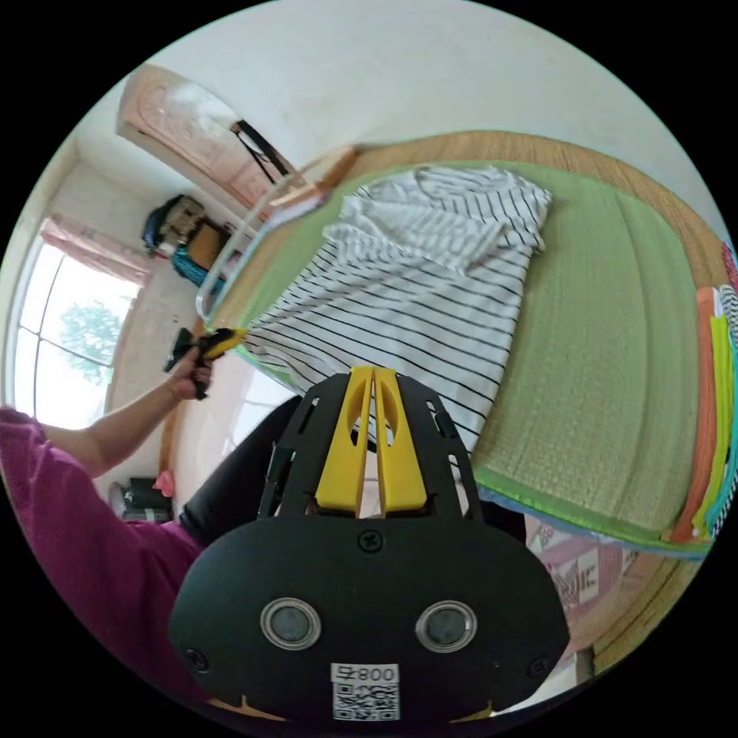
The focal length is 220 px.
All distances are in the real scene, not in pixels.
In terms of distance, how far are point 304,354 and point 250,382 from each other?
55.19 inches

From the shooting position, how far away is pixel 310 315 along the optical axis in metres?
0.416

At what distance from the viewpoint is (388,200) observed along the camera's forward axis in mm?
451

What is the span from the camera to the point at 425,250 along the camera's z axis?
13.27 inches

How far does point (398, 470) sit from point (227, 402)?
2.002 m

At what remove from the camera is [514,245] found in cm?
26.3

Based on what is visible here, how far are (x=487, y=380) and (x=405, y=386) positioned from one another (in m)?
0.190

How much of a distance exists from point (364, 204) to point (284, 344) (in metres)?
0.439

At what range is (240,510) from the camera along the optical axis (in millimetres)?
264

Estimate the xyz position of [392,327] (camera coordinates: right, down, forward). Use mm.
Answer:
(29, -75, 326)

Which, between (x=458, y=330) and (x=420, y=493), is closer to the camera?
(x=420, y=493)

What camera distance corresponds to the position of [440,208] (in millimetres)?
362

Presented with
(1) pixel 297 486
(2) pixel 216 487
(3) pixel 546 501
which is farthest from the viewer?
(2) pixel 216 487

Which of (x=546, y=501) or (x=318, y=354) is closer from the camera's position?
(x=546, y=501)

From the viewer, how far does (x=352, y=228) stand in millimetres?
453

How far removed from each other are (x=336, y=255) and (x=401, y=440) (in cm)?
49.0

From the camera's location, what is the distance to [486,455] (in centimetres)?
22.7

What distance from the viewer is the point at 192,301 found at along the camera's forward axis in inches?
81.73

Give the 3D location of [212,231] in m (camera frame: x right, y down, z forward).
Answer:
(-1.616, -1.441, 1.513)

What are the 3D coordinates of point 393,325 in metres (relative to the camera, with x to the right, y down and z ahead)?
(0.031, -0.077, 0.326)

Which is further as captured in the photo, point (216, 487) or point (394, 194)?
point (394, 194)

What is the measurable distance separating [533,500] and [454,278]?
0.329 metres

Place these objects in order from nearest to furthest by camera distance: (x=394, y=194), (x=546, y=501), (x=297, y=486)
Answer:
(x=297, y=486) < (x=546, y=501) < (x=394, y=194)
